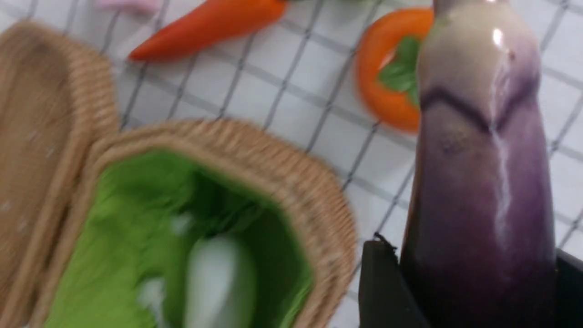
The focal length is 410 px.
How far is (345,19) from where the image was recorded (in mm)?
329

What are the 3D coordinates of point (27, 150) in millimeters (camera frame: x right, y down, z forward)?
(-227, -16, 350)

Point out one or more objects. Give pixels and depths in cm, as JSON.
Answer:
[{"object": "blurred white radish", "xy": [218, 274], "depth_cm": 29.8}, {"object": "eggplant", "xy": [483, 181], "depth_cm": 8.4}]

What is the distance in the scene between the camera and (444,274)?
3.52 inches

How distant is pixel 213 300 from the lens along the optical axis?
297 mm

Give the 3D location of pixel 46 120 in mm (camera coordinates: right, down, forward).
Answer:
(-205, -40, 341)

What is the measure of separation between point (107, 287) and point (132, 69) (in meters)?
0.190

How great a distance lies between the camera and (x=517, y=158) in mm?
83

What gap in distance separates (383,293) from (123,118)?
35.5 cm

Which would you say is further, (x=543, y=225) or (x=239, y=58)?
(x=239, y=58)

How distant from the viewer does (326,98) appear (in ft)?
1.114

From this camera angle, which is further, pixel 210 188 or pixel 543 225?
pixel 210 188

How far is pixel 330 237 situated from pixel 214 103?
19.3 centimetres

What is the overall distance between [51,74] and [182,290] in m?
0.205

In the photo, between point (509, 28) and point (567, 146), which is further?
point (567, 146)

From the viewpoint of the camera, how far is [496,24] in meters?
0.083

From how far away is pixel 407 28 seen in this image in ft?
0.867

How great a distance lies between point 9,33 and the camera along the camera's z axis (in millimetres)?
314
